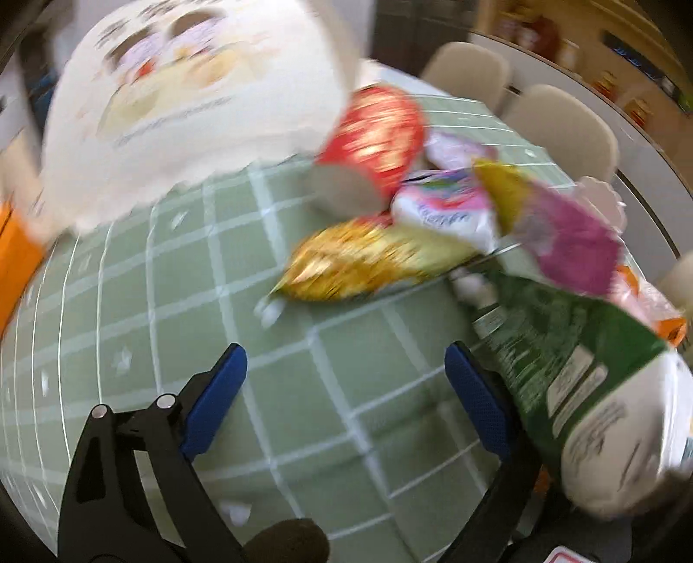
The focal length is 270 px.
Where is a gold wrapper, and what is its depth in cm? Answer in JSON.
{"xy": [358, 264], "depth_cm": 12.2}
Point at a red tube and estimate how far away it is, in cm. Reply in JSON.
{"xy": [373, 142], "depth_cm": 13.6}
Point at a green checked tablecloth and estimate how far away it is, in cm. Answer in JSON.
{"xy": [338, 389], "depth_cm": 11.8}
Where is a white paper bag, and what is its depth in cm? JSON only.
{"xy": [182, 112], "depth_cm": 17.4}
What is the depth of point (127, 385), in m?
0.104
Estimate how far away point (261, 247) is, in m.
0.160
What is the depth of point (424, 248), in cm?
13.1
